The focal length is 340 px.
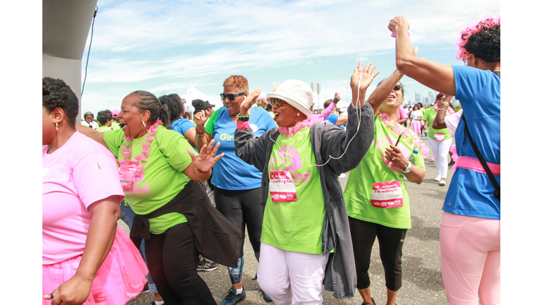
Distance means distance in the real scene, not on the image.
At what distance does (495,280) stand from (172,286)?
2006 mm

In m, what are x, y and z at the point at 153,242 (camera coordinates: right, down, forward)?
(-0.89, 0.68, 2.55)

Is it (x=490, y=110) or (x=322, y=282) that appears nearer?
(x=490, y=110)

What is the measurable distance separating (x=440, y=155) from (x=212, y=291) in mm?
6366

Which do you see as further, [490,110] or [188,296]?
[188,296]

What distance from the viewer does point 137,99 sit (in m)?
2.62

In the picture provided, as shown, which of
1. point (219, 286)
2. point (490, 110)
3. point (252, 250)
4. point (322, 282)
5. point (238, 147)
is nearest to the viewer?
point (490, 110)

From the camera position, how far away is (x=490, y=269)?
5.69 feet

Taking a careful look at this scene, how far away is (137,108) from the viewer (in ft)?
8.45

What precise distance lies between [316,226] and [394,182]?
870 mm

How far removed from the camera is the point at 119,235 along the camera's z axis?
184 cm

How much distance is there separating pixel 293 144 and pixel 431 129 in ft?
21.2

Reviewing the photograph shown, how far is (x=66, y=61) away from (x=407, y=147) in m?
3.27

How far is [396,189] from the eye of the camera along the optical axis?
2.67 m

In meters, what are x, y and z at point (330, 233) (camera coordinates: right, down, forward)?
(0.39, 0.52, 2.18)

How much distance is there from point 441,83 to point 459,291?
108 centimetres

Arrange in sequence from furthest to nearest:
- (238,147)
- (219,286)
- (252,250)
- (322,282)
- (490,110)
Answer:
(252,250) > (219,286) > (238,147) > (322,282) > (490,110)

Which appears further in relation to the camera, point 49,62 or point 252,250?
point 252,250

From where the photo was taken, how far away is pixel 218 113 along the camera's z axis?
362 centimetres

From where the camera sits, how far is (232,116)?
3559 millimetres

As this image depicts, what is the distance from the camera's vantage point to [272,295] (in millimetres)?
2318

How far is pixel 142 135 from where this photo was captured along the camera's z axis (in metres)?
2.65

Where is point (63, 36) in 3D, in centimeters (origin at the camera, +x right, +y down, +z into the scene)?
(-191, -107, 311)
